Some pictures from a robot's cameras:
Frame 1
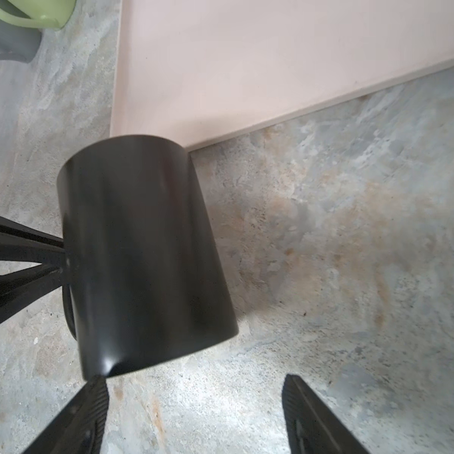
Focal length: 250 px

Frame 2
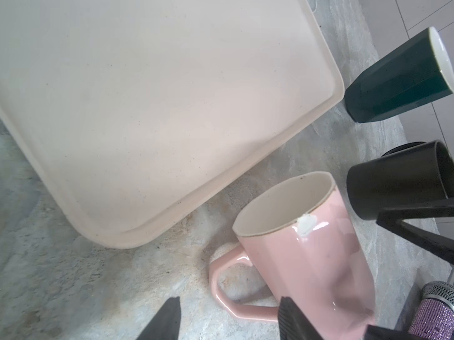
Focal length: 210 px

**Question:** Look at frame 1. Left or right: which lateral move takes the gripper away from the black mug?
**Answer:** Right.

